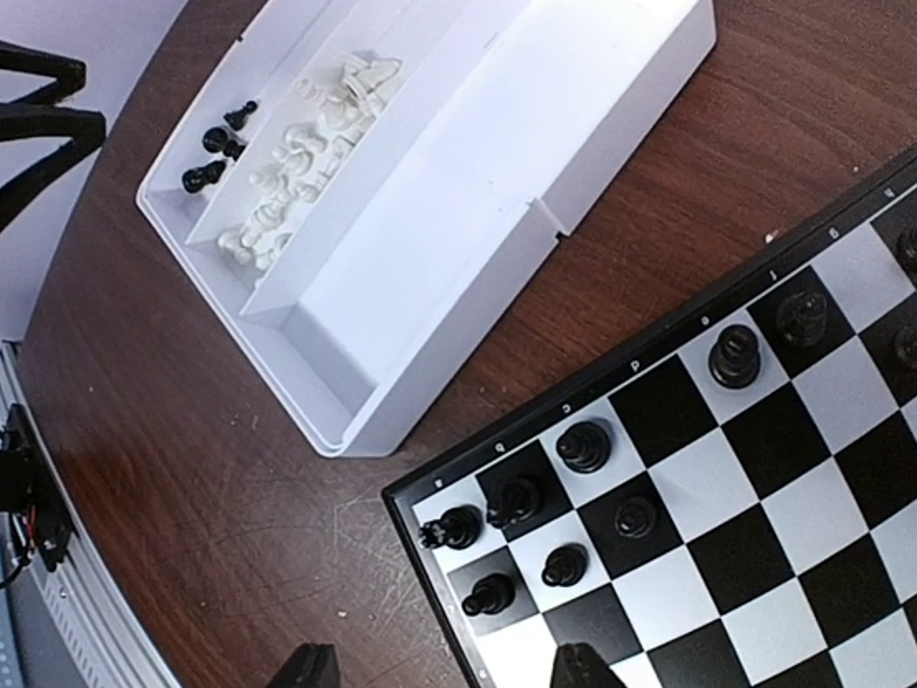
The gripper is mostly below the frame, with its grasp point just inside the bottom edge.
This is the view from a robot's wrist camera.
Fingers up or down in cam image for the white divided tray at <528, 90>:
up
Image-frame vertical shift to point the jaws at the black pawn at <734, 361>:
up
tool tip to the board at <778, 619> (cm):
14.5
the black pawn at <734, 361> left or right of hand:
right
sideways offset of the white divided tray at <528, 90> from fingertips (cm; positive means right):
+4.4
